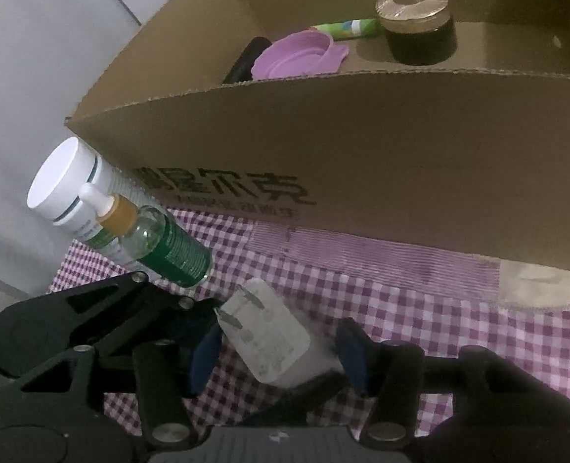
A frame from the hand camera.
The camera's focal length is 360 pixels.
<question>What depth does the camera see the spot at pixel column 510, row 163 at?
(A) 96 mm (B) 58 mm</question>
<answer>A</answer>
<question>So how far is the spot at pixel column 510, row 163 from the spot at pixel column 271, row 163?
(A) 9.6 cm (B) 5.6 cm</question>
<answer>A</answer>
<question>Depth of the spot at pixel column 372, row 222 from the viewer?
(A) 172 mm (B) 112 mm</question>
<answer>A</answer>
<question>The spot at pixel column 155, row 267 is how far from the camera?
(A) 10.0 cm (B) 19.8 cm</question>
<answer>B</answer>
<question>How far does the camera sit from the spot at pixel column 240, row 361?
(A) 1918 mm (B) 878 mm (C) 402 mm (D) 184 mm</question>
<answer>D</answer>
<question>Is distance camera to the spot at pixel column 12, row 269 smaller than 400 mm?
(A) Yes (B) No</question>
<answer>B</answer>
